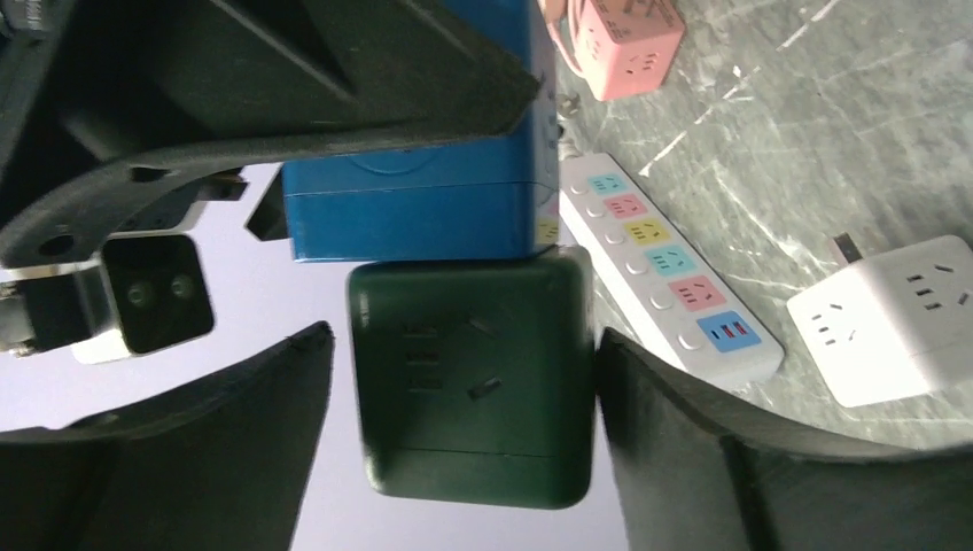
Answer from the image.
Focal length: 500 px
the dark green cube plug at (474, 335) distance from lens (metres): 0.108
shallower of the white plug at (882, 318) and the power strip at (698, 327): white plug
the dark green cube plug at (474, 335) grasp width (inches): 2.2
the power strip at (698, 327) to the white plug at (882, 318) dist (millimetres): 166
